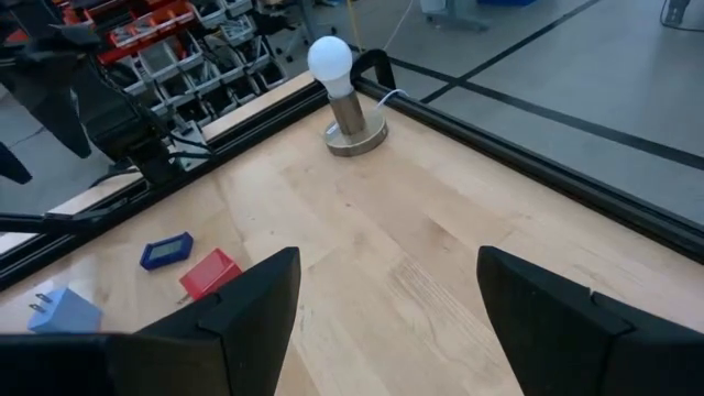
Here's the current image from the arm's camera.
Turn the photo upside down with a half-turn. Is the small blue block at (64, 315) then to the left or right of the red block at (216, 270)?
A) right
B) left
A)
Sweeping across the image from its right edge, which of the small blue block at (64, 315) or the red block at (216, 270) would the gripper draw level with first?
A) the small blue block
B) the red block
B)
